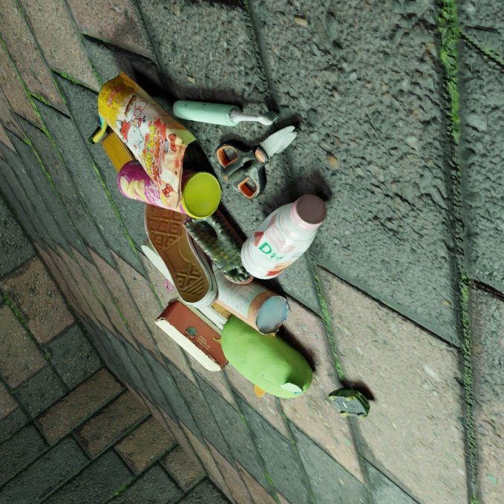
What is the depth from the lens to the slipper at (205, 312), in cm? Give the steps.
Edges: (140, 248), (225, 323)
Physical size across the view ≈ 22.6 cm
Size in the image = √((225 − 140)² + (323 − 248)²) = 113 px
Focal length ≈ 680 px
Distance = focal length × physical size ÷ size in the image = 680 × 22.6 ÷ 113 = 136.0 cm
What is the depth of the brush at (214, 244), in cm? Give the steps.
Edges: (194, 218), (248, 283)
Physical size across the view ≈ 13.6 cm
Size in the image = √((248 − 194)² + (283 − 218)²) = 85 px
Distance = focal length × physical size ÷ size in the image = 680 × 13.6 ÷ 85 = 108.8 cm
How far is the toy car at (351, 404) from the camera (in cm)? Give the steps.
Edges: (328, 399), (369, 403)
Physical size across the view ≈ 6.6 cm
Size in the image = √((369 − 328)² + (403 − 399)²) = 41 px
Distance = focal length × physical size ÷ size in the image = 680 × 6.6 ÷ 41 = 109.5 cm
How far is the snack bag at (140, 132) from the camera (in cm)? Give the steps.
Edges: (98, 93), (178, 205)
Physical size across the view ≈ 20.6 cm
Size in the image = √((178 − 98)² + (205 − 93)²) = 138 px
Distance = focal length × physical size ÷ size in the image = 680 × 20.6 ÷ 138 = 101.5 cm
